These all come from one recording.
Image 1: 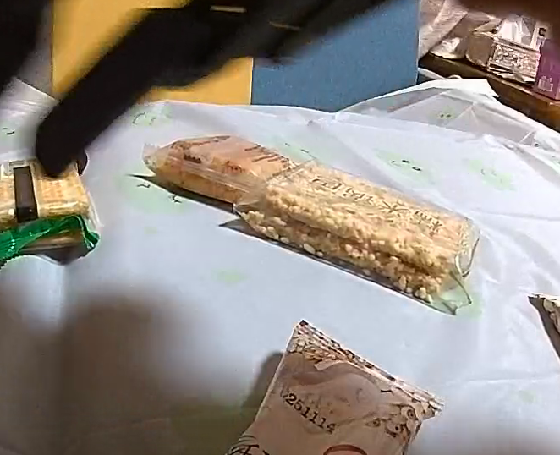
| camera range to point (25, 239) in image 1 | 8.5in |
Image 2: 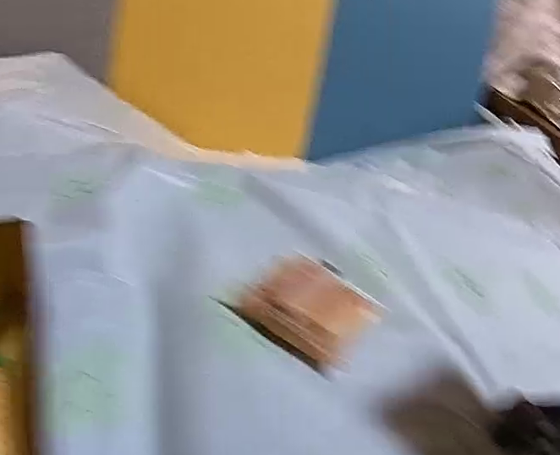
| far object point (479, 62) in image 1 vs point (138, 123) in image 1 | Point (479, 62) in image 1 |
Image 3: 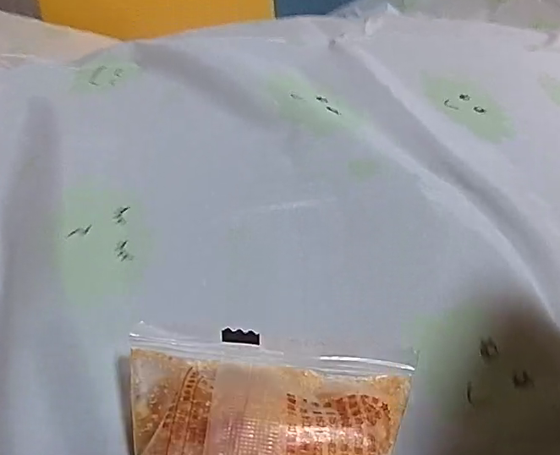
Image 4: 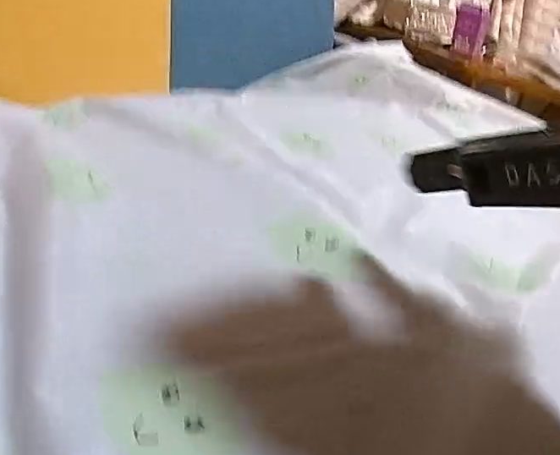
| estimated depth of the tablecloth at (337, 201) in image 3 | 8.3in |
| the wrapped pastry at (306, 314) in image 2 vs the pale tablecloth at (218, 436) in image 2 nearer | The pale tablecloth |
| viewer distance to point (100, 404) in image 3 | 5.5in |
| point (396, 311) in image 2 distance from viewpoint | 13.8in |
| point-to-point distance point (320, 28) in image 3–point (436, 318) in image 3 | 10.6in |
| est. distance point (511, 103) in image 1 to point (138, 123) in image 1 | 37.1in |
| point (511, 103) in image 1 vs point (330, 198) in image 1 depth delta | 32.5in |
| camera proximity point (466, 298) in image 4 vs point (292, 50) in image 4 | Point (466, 298) in image 4 |
